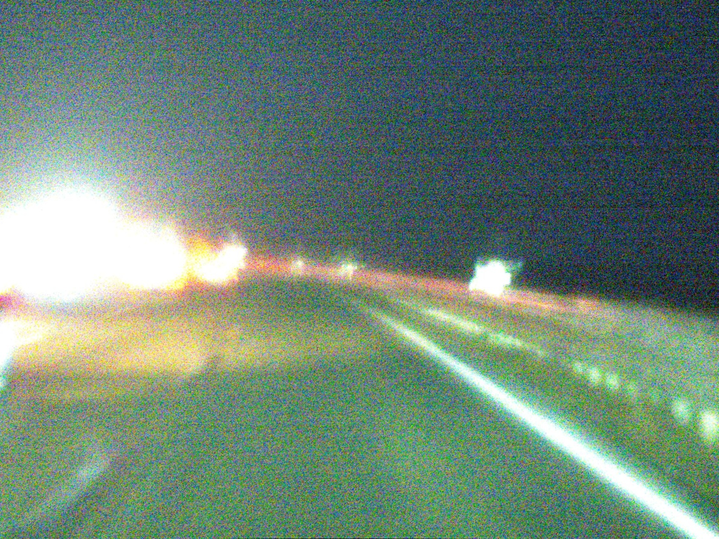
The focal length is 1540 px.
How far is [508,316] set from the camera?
25.7 meters

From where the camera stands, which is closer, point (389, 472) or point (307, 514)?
point (307, 514)

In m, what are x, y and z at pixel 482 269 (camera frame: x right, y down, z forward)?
(2.06, 0.01, 25.76)

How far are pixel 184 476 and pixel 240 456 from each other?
4.39 ft

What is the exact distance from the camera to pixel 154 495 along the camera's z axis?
995 centimetres

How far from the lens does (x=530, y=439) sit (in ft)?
43.5

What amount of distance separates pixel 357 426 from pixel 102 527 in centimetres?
552

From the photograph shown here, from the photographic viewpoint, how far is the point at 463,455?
38.8 feet

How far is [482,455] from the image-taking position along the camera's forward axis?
12.0m

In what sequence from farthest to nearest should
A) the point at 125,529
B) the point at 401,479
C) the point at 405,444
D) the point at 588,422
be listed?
the point at 588,422 > the point at 405,444 > the point at 401,479 > the point at 125,529

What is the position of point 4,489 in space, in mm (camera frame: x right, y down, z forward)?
(-2341, 1445, 10131)

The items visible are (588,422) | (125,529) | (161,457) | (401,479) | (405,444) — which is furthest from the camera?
(588,422)

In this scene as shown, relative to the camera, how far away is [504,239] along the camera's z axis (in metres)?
25.7

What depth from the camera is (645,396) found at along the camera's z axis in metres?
15.4

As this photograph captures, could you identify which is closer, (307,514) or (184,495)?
(307,514)

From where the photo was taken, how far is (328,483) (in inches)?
411

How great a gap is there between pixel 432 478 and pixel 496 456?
131 cm

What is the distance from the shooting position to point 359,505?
31.4 feet

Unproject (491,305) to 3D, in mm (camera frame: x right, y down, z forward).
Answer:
(2205, 603, 25740)

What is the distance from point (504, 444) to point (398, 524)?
382cm

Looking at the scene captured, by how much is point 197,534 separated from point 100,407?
6.99 m

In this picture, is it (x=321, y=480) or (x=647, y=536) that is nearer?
(x=647, y=536)

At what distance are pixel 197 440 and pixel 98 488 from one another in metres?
2.42
